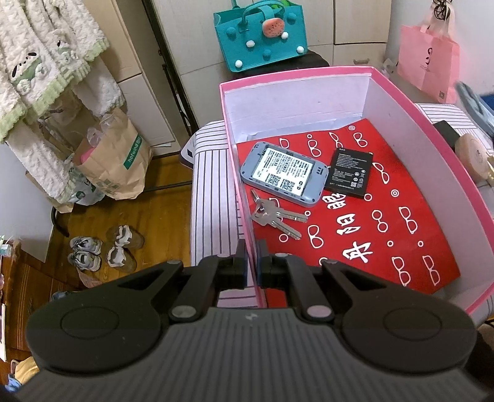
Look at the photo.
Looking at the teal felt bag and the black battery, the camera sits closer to the black battery.
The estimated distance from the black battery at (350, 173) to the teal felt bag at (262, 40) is 24 in.
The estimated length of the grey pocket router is 4 in.
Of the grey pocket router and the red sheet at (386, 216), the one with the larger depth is the grey pocket router.
